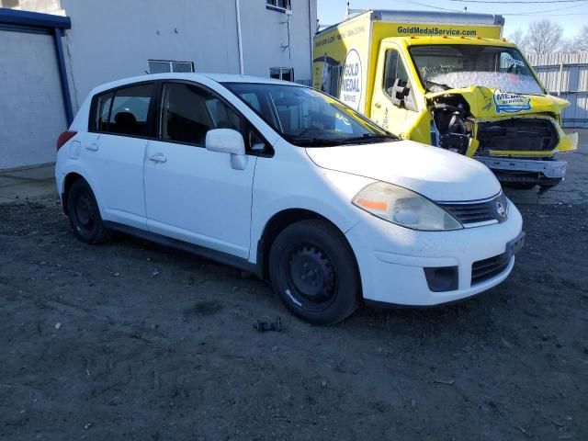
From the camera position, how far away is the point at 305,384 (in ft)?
9.08

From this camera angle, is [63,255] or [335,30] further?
[335,30]

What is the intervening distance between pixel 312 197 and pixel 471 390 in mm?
1482

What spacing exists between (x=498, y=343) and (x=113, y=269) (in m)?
3.32

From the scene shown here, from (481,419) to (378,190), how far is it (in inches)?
54.9

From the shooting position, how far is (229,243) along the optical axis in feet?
12.3

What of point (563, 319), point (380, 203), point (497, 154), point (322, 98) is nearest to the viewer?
point (380, 203)

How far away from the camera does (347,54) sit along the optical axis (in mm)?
8836

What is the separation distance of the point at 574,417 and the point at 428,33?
711 centimetres

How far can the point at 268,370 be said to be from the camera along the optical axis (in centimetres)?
289

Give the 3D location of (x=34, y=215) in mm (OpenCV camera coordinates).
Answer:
(-3484, -68, 6527)

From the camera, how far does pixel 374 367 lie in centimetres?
295

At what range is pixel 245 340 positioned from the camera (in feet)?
10.6

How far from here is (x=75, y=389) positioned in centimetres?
271

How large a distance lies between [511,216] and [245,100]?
2.15 metres

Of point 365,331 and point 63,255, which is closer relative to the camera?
point 365,331

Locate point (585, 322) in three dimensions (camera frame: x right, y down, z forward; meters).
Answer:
(2.10, 0.73, 3.51)

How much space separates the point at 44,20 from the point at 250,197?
27.4 ft

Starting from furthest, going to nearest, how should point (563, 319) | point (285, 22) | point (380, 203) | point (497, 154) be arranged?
point (285, 22) > point (497, 154) > point (563, 319) > point (380, 203)

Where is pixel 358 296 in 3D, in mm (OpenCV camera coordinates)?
(426, 498, 3195)

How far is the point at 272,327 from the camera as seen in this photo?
337 cm

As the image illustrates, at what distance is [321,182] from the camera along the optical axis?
319 centimetres

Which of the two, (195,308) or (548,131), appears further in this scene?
(548,131)
